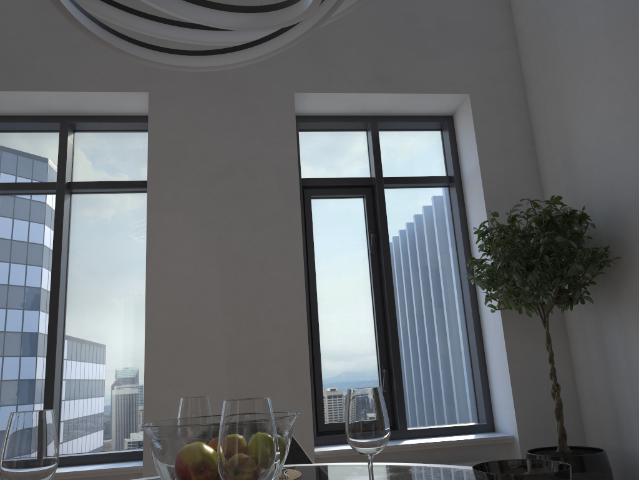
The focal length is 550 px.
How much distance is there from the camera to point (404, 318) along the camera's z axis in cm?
408

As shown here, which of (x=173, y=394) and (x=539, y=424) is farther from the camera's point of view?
(x=539, y=424)

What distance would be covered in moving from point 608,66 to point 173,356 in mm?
3097

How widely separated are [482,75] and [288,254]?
2013mm

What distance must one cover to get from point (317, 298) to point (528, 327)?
1.46 m

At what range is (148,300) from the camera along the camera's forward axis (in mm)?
3436

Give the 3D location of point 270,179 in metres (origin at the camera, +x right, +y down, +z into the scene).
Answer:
(-0.33, -0.41, 3.73)

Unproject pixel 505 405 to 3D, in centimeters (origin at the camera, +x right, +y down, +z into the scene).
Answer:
(123, 109, 366)

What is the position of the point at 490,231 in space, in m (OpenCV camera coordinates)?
(1.06, -0.05, 3.44)

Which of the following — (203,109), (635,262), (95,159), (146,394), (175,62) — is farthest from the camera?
(95,159)

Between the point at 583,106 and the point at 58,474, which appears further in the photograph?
the point at 583,106

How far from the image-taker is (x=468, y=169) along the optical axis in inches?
163

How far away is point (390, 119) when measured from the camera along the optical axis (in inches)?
171

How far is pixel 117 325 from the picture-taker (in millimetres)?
3822

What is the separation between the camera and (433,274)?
165 inches

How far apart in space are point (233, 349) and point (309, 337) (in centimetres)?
62

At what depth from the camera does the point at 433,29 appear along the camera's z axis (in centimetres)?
420

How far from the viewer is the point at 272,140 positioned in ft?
12.5

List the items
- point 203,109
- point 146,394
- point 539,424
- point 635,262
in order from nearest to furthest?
point 635,262, point 146,394, point 539,424, point 203,109

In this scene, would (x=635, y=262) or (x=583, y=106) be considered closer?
(x=635, y=262)

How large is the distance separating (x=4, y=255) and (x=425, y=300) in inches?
119

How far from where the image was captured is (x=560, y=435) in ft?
10.2

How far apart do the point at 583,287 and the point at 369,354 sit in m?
1.52
